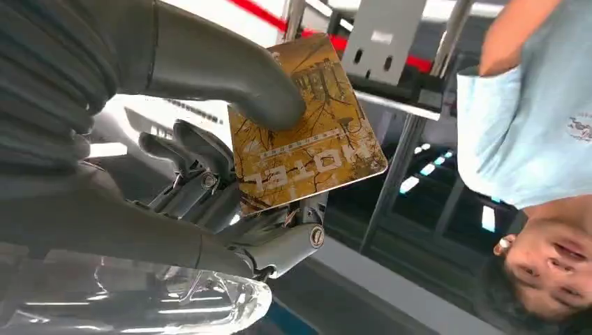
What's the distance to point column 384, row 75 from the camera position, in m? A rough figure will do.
About 0.97 metres

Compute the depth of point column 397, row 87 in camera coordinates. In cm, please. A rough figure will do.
About 96 centimetres

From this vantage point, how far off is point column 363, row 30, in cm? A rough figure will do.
About 98 centimetres

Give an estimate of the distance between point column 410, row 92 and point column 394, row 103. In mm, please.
About 67 millimetres

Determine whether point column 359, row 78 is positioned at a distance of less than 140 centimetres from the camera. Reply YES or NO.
YES

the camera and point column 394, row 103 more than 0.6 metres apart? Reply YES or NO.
YES

